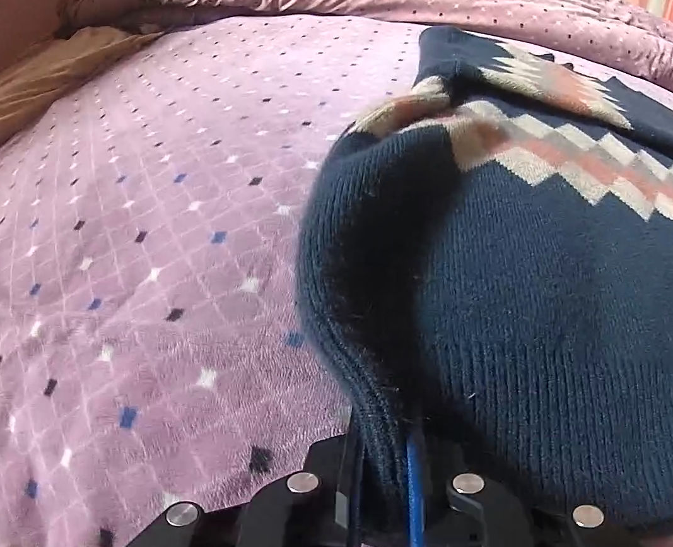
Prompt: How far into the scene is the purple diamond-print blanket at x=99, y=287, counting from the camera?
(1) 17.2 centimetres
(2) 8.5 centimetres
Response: 1

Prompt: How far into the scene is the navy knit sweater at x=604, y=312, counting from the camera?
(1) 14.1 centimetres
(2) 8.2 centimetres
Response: 1

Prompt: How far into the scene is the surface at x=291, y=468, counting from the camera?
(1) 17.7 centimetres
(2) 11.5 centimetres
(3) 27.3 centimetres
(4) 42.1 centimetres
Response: 2

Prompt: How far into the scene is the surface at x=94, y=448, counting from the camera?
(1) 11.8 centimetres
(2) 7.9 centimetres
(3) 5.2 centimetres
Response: 1

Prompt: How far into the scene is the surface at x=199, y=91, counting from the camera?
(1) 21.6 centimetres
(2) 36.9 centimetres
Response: 2

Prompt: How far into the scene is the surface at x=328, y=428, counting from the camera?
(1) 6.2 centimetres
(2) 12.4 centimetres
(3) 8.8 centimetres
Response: 2

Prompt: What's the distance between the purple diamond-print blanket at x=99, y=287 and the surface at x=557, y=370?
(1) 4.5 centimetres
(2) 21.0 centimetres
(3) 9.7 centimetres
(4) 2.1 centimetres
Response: 2

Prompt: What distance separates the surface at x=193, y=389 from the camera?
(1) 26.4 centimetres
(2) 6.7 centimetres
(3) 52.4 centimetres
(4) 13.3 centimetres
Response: 4

